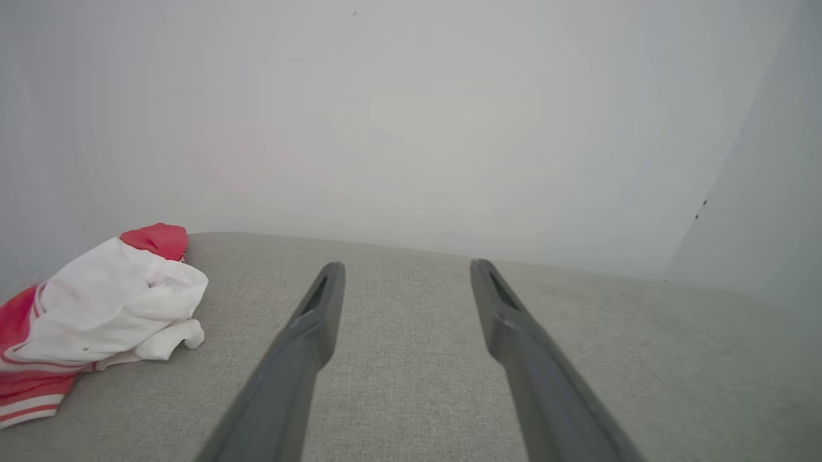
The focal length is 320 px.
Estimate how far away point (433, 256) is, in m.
0.454
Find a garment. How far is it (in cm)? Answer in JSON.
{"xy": [97, 314], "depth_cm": 22.9}
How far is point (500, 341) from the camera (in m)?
0.078
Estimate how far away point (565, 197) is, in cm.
65.2
